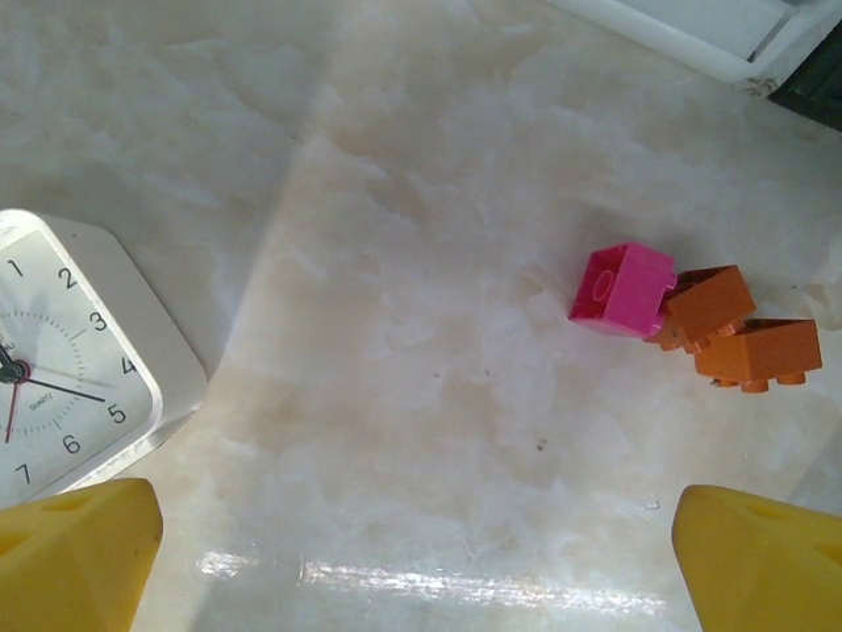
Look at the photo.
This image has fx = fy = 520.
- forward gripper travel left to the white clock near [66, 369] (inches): 3.0
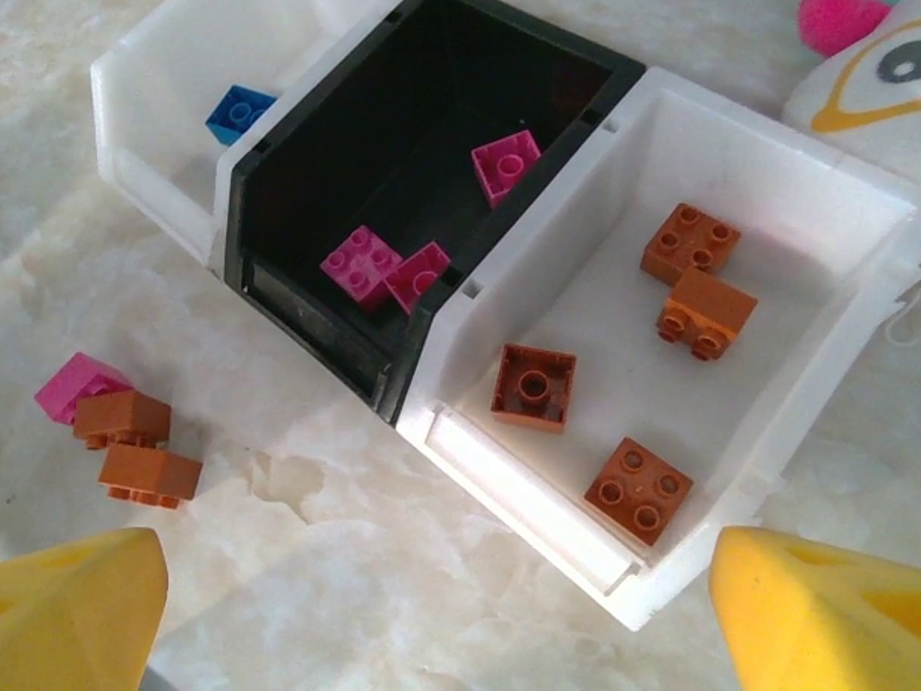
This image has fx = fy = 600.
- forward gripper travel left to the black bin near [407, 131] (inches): 10.8
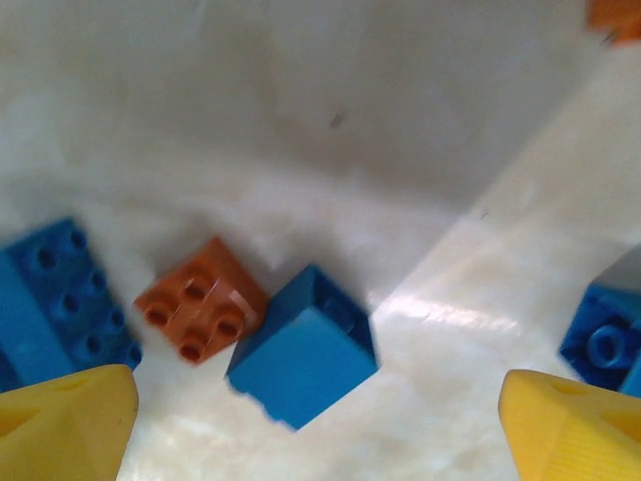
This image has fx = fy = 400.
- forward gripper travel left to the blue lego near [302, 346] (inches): 1.0
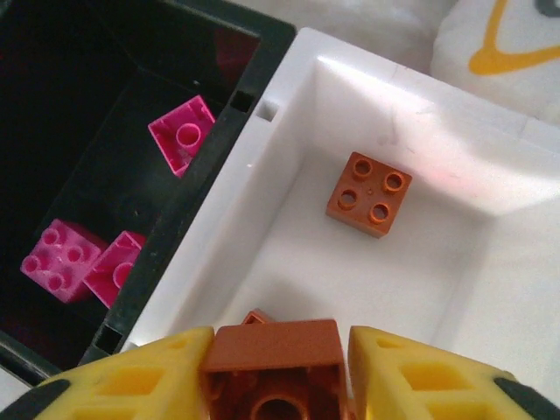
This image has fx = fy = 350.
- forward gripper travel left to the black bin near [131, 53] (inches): 5.7
